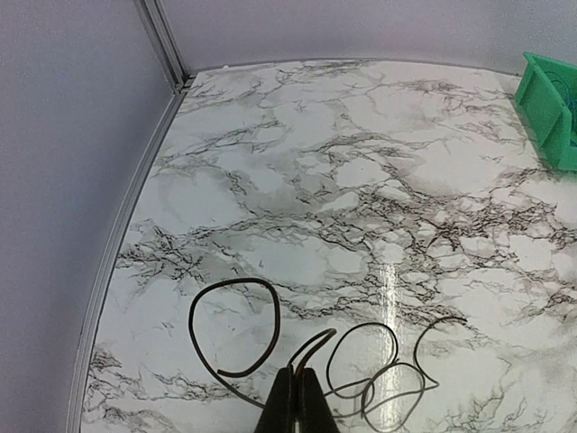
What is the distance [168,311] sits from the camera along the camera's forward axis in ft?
0.877

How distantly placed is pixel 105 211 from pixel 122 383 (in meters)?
0.230

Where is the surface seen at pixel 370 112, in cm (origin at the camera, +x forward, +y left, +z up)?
(36.9, -9.8, 14.3)

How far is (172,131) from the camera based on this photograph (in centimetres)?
40.2

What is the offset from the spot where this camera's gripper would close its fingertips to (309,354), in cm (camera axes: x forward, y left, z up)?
(14.2, -1.2, -5.5)

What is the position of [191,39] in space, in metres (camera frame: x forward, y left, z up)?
(0.456, 0.184, 0.328)

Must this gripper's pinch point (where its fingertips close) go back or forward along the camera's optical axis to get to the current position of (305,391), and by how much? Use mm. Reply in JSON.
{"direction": "back", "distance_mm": 18}

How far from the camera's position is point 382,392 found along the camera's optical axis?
210mm

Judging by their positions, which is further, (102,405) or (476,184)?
(476,184)

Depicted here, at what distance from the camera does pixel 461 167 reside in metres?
0.310

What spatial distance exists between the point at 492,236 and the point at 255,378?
0.261 metres

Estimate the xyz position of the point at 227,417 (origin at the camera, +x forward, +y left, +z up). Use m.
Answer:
(0.213, 0.055, -0.161)

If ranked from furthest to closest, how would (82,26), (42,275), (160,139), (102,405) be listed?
(160,139)
(82,26)
(42,275)
(102,405)

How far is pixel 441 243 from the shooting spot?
268mm

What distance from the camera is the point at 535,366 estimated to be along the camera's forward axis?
0.193 metres

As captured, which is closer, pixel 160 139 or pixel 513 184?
pixel 513 184

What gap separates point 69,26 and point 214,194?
295 millimetres

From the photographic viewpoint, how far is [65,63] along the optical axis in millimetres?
261

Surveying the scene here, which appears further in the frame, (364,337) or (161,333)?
(161,333)

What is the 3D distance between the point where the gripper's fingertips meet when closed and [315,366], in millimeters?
151

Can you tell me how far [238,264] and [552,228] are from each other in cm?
34.2

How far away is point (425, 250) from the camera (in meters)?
0.267

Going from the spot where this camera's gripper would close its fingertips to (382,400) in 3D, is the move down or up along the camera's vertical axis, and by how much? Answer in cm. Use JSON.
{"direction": "down", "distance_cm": 8.8}

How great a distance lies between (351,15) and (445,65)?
0.175 m

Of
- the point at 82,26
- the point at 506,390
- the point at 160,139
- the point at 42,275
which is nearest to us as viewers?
the point at 506,390

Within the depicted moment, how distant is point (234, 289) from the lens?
27.2cm

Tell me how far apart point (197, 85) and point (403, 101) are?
32.6cm
